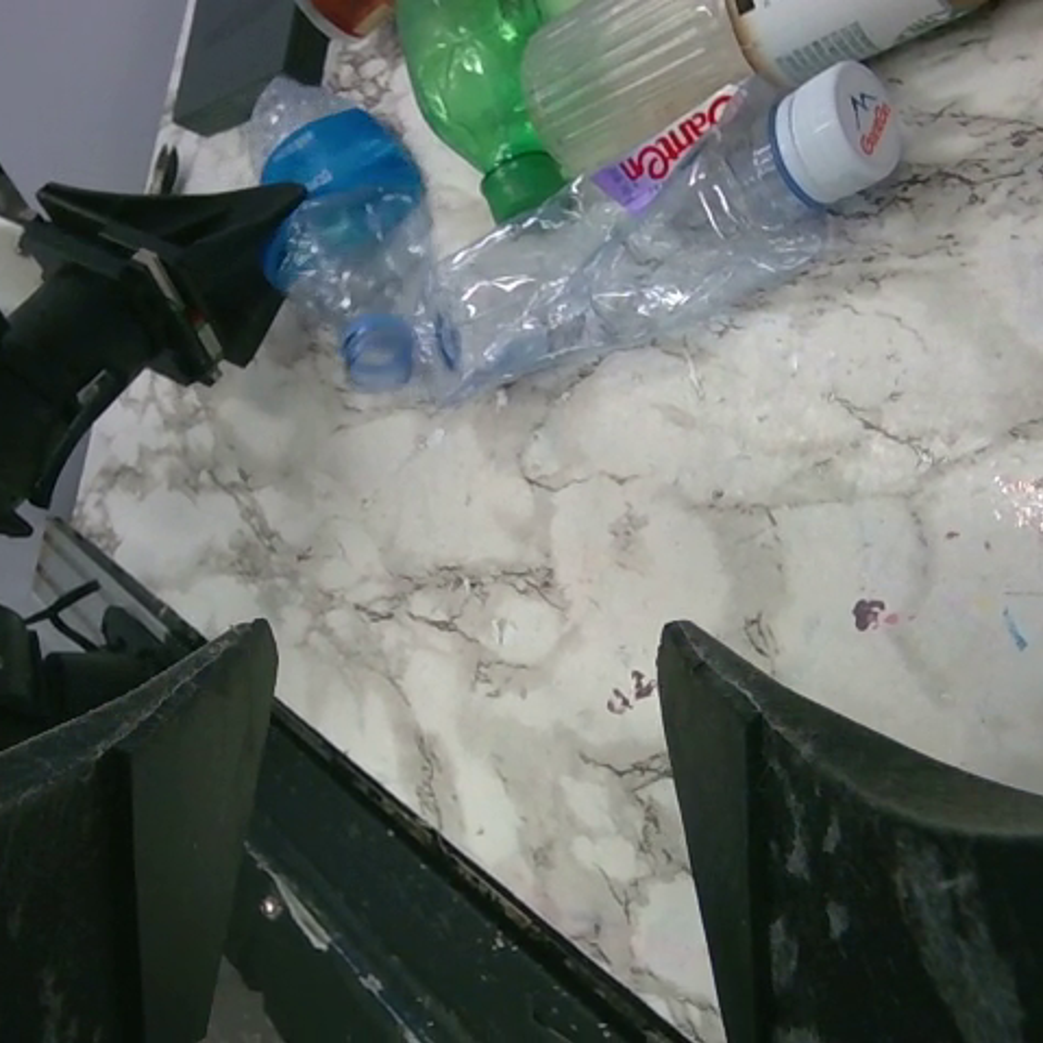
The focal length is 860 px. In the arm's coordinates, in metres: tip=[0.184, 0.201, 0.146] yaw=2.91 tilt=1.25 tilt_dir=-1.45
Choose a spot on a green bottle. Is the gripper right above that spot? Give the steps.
Green bottle: at (462, 44)
Going straight down, the gripper lands at: (822, 669)
Error right in the image ≈ -0.086 m
Error up in the image ≈ 0.233 m
Image right, in the arm's axes = (cos(yaw), sin(yaw)) = (cos(2.91), sin(2.91)) = (-0.973, 0.230)
Image up, in the arm's axes = (-sin(yaw), cos(yaw)) = (-0.230, -0.973)
Move = error right × image right + error up × image up = -0.086 × (-0.973, 0.230) + 0.233 × (-0.230, -0.973) = (0.030, -0.246) m
Target = tip + move = (0.184, 0.201) + (0.030, -0.246) = (0.214, -0.045) m
Length of the move = √(0.030² + (-0.246)²) = 0.248 m
Lined up (within 0.02 m)? 0.248 ≥ 0.02, so no
